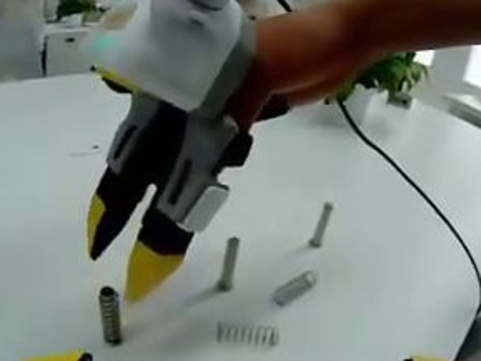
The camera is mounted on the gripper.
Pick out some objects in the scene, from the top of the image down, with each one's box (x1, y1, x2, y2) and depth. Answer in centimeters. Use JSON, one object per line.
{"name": "green potted plant", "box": [331, 52, 428, 123], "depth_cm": 80.4}
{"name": "metal spring", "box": [271, 271, 318, 306], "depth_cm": 34.9}
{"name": "metal spring", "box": [98, 286, 121, 344], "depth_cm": 23.1}
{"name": "metal spring", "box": [216, 323, 280, 348], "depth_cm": 29.2}

